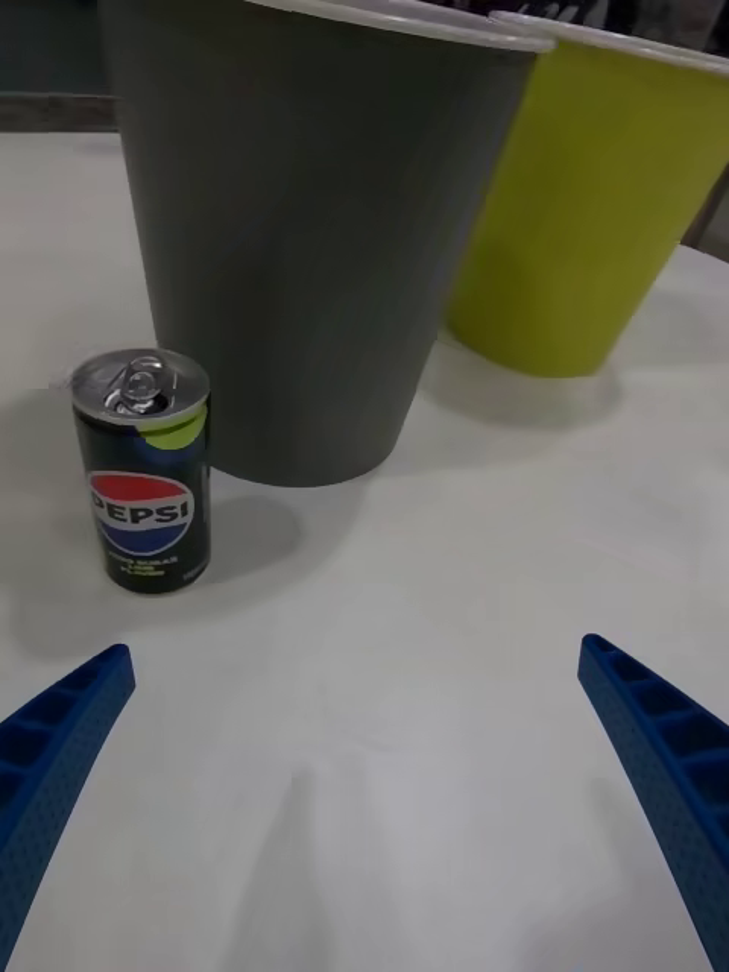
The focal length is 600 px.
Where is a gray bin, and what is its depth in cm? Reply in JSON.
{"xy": [318, 228], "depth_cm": 24.4}
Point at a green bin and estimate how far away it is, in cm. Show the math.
Position in the image: (586, 213)
Edges: (567, 377), (616, 33)
Size in pixels = √((616 - 567)² + (377 - 33)²) = 347 px
Real size ≈ 23.7 cm
Distance = focal length · real size / size in pixels = 600 · 23.7 / 347 = 41.0 cm
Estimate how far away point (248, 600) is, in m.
0.286
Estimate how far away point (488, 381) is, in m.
0.481
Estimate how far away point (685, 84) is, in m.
0.346
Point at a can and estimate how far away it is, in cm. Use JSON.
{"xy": [145, 471], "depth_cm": 23.0}
